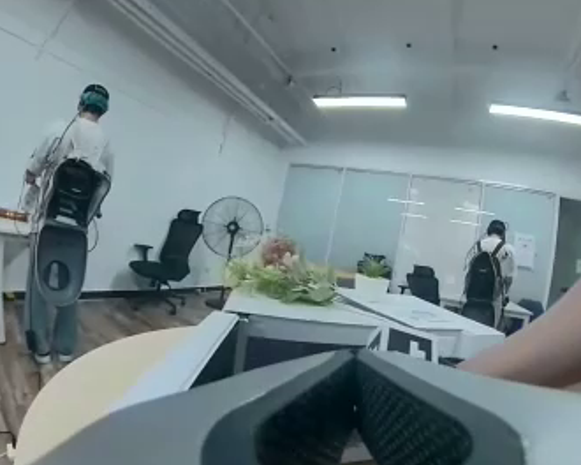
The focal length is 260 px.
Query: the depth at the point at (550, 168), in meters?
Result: Around 2.661 meters
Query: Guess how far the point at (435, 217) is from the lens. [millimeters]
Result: Around 3531 millimeters
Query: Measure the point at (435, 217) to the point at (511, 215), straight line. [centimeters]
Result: Around 115.2 centimeters
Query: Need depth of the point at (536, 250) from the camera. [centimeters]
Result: Around 271.4 centimeters
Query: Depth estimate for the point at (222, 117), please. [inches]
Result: Around 148.7 inches
